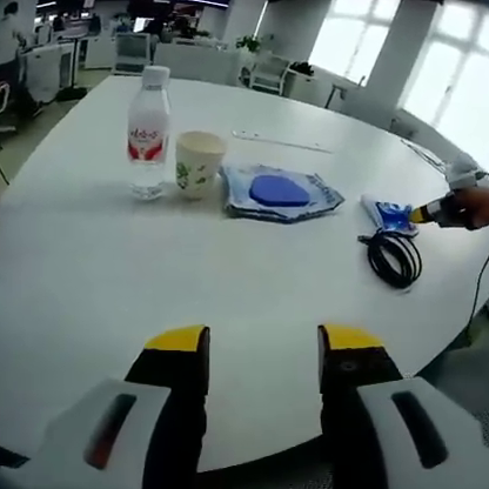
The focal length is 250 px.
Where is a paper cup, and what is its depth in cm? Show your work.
Pixel: (201, 149)
Opposite edges: (176, 165), (220, 165)
Apparent span = 220 - 176 = 44 px
Real span ≈ 5.9 cm
Depth = focal length × real span / apparent span = 250 × 5.9 / 44 = 33.5 cm
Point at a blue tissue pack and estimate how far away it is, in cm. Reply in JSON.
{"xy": [263, 192], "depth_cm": 39.2}
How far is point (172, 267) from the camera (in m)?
0.252
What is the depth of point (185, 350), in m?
0.084
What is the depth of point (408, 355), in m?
0.242
